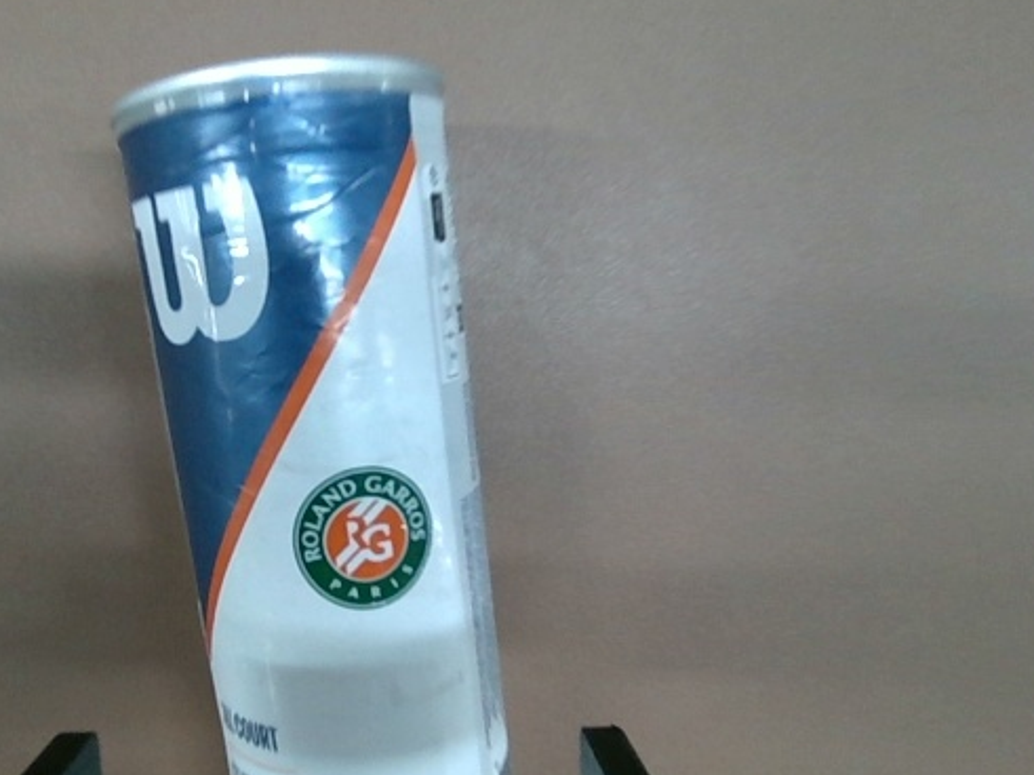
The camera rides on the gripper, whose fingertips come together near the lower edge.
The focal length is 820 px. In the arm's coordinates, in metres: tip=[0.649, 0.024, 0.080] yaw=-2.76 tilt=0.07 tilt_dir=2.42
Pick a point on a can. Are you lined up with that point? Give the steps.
Can: at (291, 203)
Spot straight below the gripper: (344, 715)
Error right in the picture: about -0.008 m
Error up in the picture: about 0.107 m
Picture right, in the arm's axes = (cos(yaw), sin(yaw)) = (cos(-2.76), sin(-2.76)) = (-0.928, -0.372)
Picture up, in the arm's axes = (-sin(yaw), cos(yaw)) = (0.372, -0.928)
Move = error right * picture right + error up * picture up = -0.008 * (-0.928, -0.372) + 0.107 * (0.372, -0.928) = (0.047, -0.096) m
New position = tip + move = (0.649, 0.024) + (0.047, -0.096) = (0.696, -0.072) m
Length of the move = sqrt(0.047^2 + (-0.096)^2) = 0.107 m
Lined up (within 0.02 m)? 0.107 >= 0.02, so no
